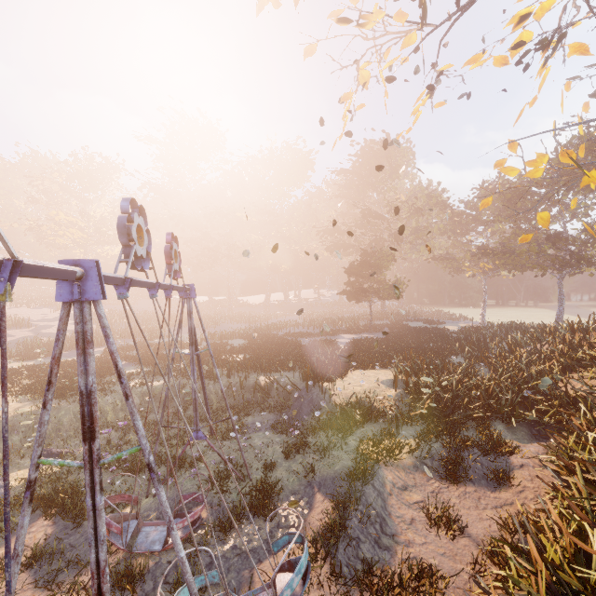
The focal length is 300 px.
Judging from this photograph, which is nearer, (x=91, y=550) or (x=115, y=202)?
(x=91, y=550)

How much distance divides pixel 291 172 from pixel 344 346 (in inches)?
1944

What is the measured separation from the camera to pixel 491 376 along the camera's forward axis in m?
13.1

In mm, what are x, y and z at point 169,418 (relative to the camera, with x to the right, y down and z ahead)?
(-6314, 5947, 14695)

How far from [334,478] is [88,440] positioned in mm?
7742

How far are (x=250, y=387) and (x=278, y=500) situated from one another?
27.5 ft

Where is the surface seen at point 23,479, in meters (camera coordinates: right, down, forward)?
(-9.02, 5.96, 9.80)

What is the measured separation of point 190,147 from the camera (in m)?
59.6

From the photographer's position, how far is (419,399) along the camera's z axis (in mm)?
13086

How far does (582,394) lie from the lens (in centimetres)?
1098

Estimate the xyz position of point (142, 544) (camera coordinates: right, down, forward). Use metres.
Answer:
(-3.66, 5.82, 7.04)

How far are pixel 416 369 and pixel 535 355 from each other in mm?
6036

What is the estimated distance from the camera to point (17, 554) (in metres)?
2.95

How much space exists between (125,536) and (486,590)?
7450 millimetres

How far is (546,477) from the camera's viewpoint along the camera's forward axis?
8.83 meters

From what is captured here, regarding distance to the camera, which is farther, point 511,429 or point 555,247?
point 555,247

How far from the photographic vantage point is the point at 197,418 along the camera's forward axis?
900cm

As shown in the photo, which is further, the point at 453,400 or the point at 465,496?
the point at 453,400

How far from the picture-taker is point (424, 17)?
8.60m

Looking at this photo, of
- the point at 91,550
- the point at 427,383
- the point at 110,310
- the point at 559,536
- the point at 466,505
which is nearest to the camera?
the point at 91,550

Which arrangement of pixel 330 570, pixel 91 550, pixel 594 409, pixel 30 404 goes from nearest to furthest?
pixel 91 550 < pixel 330 570 < pixel 594 409 < pixel 30 404

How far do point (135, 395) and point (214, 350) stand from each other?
9775 millimetres

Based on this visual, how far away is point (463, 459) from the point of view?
939cm
